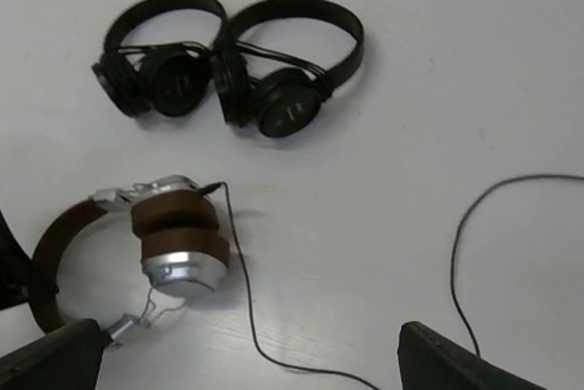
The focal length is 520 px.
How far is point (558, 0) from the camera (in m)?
0.495
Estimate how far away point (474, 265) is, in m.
0.441
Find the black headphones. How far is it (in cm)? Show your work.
Pixel: (284, 101)
Edge pixels: (212, 67), (359, 67)
Size in the image = 359 - 212 = 147 px
Physical size ≈ 14.1 cm
Distance from the camera = focal length × physical size / size in the image = 520 × 14.1 / 147 = 49.9 cm
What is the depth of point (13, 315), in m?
0.545
